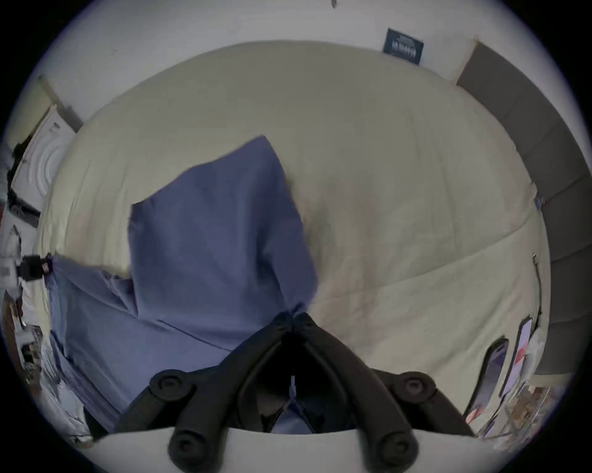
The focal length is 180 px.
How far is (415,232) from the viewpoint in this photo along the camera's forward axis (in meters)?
0.140

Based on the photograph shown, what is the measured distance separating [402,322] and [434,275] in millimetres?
56

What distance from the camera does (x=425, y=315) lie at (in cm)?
12.0

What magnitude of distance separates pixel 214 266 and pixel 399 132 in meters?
0.271

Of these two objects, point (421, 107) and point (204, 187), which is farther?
point (421, 107)

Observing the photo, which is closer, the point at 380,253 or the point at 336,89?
the point at 380,253

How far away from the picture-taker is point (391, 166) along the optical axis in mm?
160

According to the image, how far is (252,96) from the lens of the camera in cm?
20.0

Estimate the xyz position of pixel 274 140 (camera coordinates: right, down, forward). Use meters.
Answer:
(-0.022, -0.103, 0.168)

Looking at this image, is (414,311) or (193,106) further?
(193,106)

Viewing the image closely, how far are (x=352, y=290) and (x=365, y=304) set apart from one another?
16mm

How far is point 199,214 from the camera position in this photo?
155 millimetres

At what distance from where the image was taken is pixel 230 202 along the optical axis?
0.153 meters

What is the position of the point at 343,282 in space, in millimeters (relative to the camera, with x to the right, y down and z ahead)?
(36, 35, 130)

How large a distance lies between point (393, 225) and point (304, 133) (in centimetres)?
13.4

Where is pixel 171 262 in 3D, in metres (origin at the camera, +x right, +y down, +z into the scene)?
(-0.132, 0.028, 0.156)

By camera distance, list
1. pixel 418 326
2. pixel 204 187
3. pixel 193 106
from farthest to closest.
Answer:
pixel 193 106
pixel 204 187
pixel 418 326

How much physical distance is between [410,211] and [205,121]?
272 millimetres

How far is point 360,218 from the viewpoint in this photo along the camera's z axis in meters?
0.144

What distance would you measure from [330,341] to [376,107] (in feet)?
0.951

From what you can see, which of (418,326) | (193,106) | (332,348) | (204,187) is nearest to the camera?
(332,348)

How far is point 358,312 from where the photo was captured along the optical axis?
12.3 cm

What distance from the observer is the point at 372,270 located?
0.132 m
